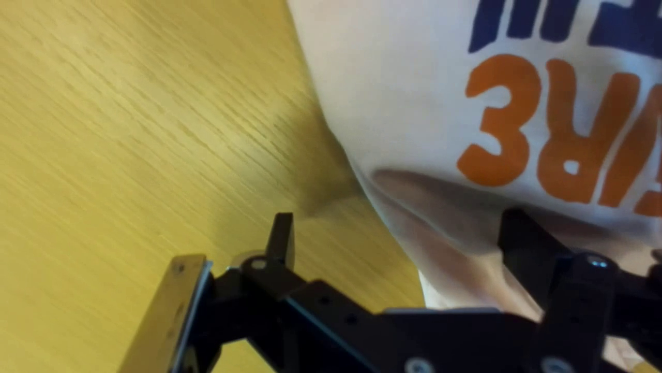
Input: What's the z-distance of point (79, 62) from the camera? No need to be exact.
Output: Around 0.17 meters.
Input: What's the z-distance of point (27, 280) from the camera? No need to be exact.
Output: Around 0.22 meters.
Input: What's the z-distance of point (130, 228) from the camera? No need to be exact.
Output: Around 0.20 meters.
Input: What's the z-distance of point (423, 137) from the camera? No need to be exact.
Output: Around 0.14 meters.
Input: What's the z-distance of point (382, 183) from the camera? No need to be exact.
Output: Around 0.15 meters.
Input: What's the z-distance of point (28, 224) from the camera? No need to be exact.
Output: Around 0.21 meters.
